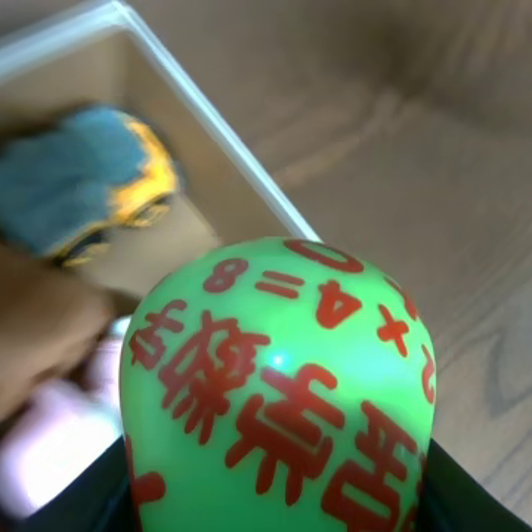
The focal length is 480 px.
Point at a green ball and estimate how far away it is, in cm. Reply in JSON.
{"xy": [280, 355], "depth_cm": 6.5}
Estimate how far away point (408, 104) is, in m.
0.394
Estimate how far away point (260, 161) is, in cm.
34.0
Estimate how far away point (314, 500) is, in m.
0.060
